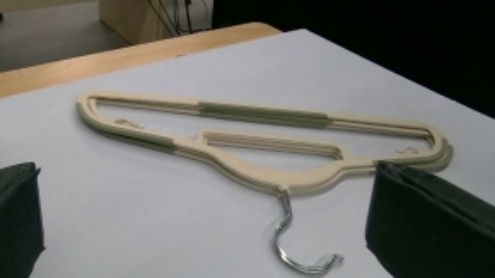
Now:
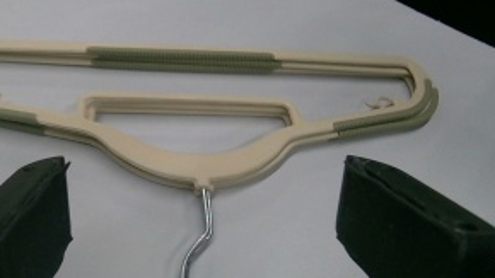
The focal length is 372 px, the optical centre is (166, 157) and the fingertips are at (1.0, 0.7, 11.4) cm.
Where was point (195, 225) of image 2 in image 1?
[279, 215]
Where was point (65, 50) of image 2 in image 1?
[183, 102]
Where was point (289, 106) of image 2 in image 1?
[340, 148]
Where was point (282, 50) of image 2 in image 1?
[333, 112]
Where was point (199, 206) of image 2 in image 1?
[281, 204]
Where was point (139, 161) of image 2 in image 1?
[240, 172]
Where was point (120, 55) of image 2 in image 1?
[221, 108]
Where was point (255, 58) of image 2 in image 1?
[314, 116]
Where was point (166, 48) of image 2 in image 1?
[251, 106]
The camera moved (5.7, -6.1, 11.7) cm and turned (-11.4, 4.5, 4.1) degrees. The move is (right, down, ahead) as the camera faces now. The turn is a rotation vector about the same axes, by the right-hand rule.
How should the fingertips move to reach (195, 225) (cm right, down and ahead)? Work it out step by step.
Match in image 1: (279, 215)
Lens distortion: small
Without the rotation = (279, 215) rotated by (11.4, -4.5, -4.1) degrees = (248, 133)
Parallax in y = 133 - 225 = -92 px
Pixels from centre = 133 - 157 = -24 px
Depth = (focal length * move down - pixels from centre * move ahead) / parallax = (372 * (-6.1) - (-24) * 11.7) / (-92) = (-2269.2 - (-280.8)) / (-92) = -1988.4 / (-92) = 21.6 cm
Right of the camera = (x - centre x) * depth / focal length = (195 - 166) * 21.6 / 372 = 1.7 cm
Down from the camera = (y - centre y) * depth / focal length = (225 - 157) * 21.6 / 372 = 3.9 cm
Offset = (right, down, depth) - fingertips = (1.7, 3.9, 21.6) - (1.0, 0.7, 11.4) = (0.7, 3.2, 10.2) cm
Would closing now pinch that exact spot? no
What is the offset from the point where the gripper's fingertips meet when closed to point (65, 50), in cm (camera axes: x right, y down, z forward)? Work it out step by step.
Match in image 1: (183, 102)
Lens distortion: small
Without the rotation = (183, 102) rotated by (11.4, -4.5, -4.1) degrees = (147, 23)
Parallax in x = 147 - 65 = 82 px
Pixels from centre = 147 - 166 = -19 px
Depth = (focal length * move right - pixels from centre * move ahead) / parallax = (372 * 5.7 - (-19) * 11.7) / 82 = (2120.4 - (-222.3)) / 82 = 2342.7 / 82 = 28.6 cm
Right of the camera = (x - centre x) * depth / focal length = (65 - 166) * 28.6 / 372 = -7.8 cm
Down from the camera = (y - centre y) * depth / focal length = (50 - 157) * 28.6 / 372 = -8.2 cm
Offset = (right, down, depth) - fingertips = (-7.8, -8.2, 28.6) - (1.0, 0.7, 11.4) = (-8.8, -8.9, 17.2) cm
Would closing now pinch that exact spot? no
